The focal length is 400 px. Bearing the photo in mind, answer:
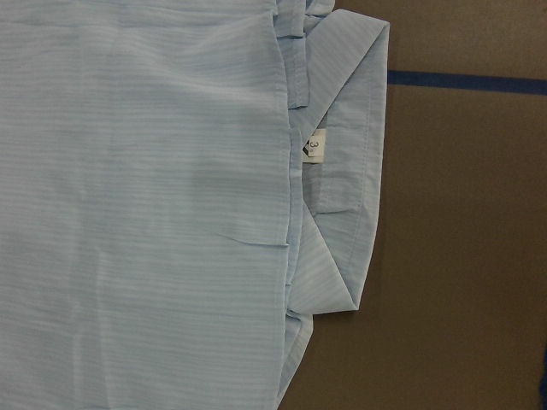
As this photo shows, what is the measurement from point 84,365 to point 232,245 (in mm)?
158

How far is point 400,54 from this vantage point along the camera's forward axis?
0.913 feet

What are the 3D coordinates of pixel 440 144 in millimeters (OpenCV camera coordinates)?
(113, -40, 269)

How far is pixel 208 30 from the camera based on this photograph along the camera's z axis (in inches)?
12.20

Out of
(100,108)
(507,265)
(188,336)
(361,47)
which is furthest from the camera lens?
(100,108)

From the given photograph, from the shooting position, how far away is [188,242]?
30.6 centimetres

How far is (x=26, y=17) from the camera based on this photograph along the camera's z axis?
0.350 m

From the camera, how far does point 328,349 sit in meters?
0.277

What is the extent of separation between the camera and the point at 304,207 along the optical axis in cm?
28.5

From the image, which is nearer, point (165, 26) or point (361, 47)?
point (361, 47)

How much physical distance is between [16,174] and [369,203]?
30.2 centimetres

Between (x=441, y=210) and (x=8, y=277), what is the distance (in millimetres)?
353

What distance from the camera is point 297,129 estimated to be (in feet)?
0.949

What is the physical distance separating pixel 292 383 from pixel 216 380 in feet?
0.188

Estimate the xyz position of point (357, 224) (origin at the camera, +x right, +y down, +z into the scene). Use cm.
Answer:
(5.8, 1.4, 27.5)

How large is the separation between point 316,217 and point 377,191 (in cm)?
4.6

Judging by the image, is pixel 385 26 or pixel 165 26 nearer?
pixel 385 26

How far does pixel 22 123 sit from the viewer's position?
347 millimetres

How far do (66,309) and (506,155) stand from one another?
13.80 inches

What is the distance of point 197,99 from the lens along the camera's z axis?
1.011 feet

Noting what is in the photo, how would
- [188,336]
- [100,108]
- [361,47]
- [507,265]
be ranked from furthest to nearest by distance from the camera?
1. [100,108]
2. [188,336]
3. [361,47]
4. [507,265]

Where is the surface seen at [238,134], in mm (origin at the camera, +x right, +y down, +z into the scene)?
(-28, -52, 299)

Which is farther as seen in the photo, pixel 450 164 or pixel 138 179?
pixel 138 179
